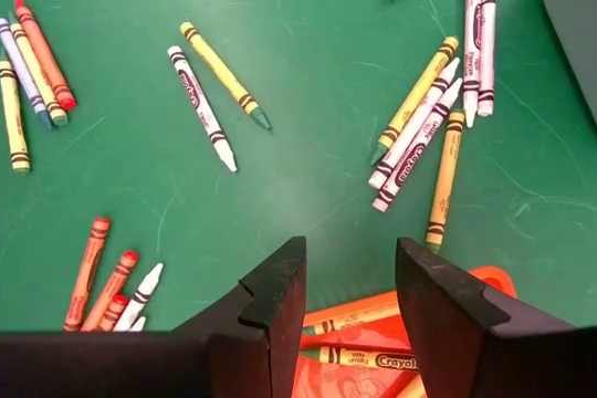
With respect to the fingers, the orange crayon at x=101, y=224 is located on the left.
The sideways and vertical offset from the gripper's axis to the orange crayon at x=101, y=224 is 151 millimeters to the left and 40 millimeters down.
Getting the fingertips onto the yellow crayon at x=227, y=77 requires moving 72 millimeters to the left, 46 millimeters up and 143 millimeters forward.
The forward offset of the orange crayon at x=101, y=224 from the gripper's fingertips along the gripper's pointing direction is 109 millimeters.
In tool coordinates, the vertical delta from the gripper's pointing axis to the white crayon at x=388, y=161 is 1 millimeter up.
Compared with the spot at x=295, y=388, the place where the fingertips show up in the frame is higher.
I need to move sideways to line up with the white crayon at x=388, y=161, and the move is 27 millimeters to the right.
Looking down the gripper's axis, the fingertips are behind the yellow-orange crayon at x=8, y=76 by 160 millimeters.
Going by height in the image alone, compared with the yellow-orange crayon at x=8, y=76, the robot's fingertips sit lower.
